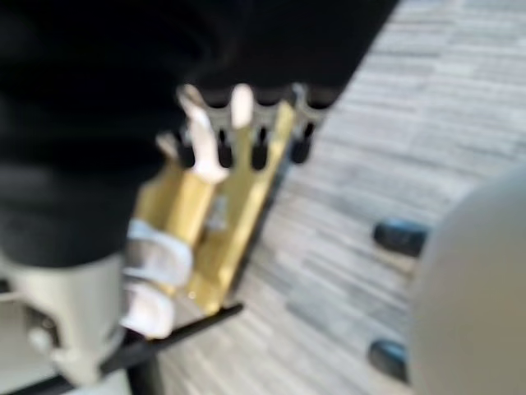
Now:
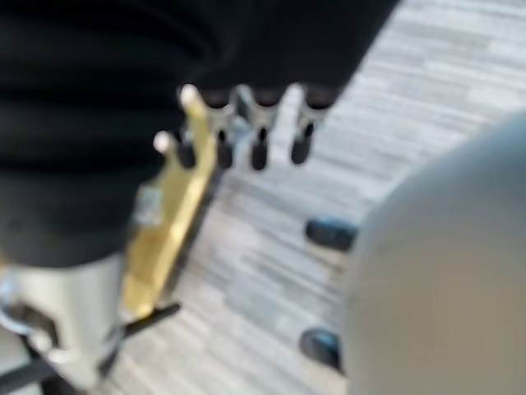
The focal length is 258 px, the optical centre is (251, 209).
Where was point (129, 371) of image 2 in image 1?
[198, 363]
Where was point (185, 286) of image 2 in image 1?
[248, 288]
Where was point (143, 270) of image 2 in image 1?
[210, 270]
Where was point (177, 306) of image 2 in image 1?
[240, 306]
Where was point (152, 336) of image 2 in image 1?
[218, 334]
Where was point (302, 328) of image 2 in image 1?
[369, 338]
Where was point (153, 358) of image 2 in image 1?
[219, 353]
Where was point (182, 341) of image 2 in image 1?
[246, 340]
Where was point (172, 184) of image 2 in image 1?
[235, 190]
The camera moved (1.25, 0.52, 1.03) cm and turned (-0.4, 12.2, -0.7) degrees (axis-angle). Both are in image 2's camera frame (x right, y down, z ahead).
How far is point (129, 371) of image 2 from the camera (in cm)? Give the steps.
In image 1: (198, 363)
Lens distortion: small
Corrected for the turn = (198, 363) rotated by (0.4, -12.2, 0.7) degrees = (135, 370)
Disparity in x = 135 - 129 = 6 px, too small to triangulate
Depth by eye ≈ 73.7 cm
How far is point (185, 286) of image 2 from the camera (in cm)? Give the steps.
In image 1: (248, 288)
Lens distortion: small
Corrected for the turn = (248, 288) rotated by (0.4, -12.2, 0.7) degrees = (191, 288)
Disparity in x = 191 - 185 = 6 px, too small to triangulate
Depth by eye ≈ 69.0 cm
